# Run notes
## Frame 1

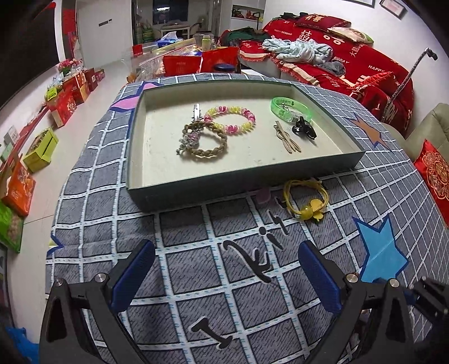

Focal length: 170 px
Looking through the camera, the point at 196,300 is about 11 centimetres away.
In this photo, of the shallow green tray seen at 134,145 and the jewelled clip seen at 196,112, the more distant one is the jewelled clip.
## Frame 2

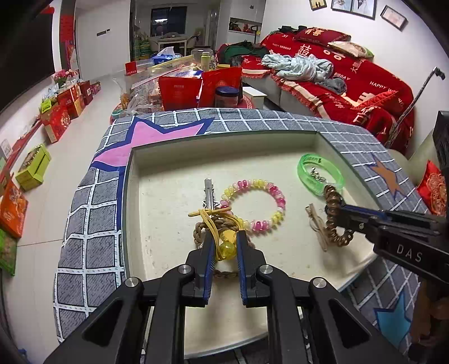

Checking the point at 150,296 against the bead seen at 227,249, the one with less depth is the point at 150,296.
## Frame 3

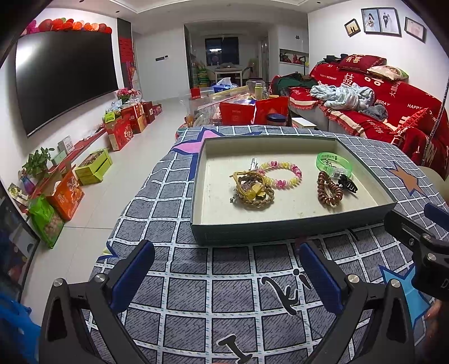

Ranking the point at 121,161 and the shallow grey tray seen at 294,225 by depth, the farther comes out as the point at 121,161.
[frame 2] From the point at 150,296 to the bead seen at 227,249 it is 7 centimetres.
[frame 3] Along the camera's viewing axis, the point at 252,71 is 466 centimetres out.
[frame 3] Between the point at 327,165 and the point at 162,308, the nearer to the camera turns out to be the point at 162,308.
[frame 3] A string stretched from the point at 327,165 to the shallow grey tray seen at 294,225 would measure 17 centimetres.
